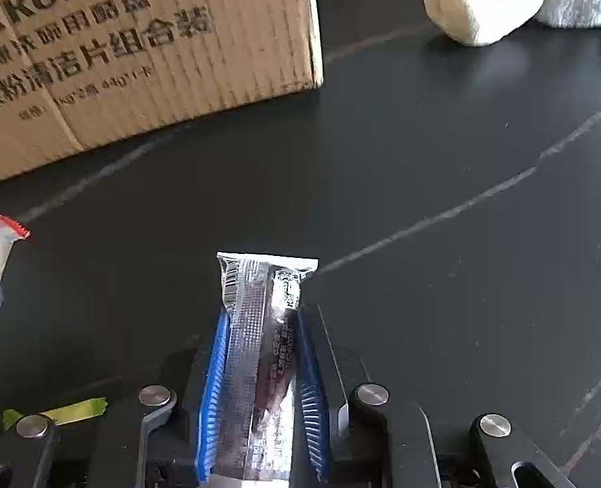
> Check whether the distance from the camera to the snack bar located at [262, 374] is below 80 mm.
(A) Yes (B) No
B
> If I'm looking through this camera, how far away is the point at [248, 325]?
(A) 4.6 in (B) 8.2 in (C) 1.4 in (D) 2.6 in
A
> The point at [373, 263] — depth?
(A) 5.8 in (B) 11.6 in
A
